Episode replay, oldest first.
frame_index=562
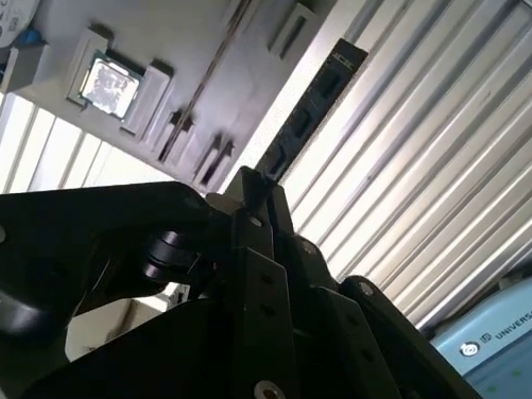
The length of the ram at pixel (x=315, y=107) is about 5.1 cm.
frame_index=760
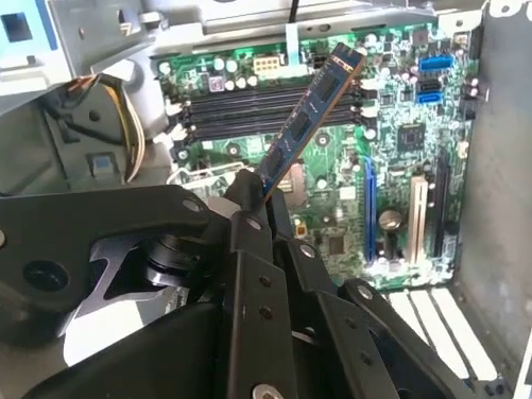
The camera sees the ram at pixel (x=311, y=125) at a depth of 13.8 cm.
